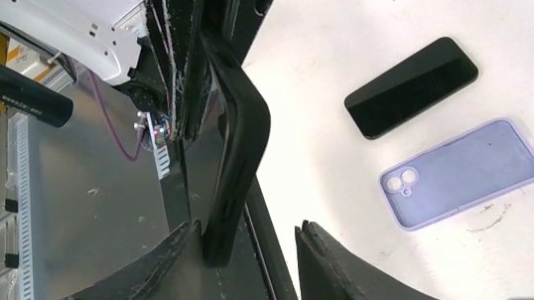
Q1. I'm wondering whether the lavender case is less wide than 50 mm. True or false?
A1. false

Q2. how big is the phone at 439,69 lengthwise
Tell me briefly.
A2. Probably 143 mm.

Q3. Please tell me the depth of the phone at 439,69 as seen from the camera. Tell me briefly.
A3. Looks like 452 mm.

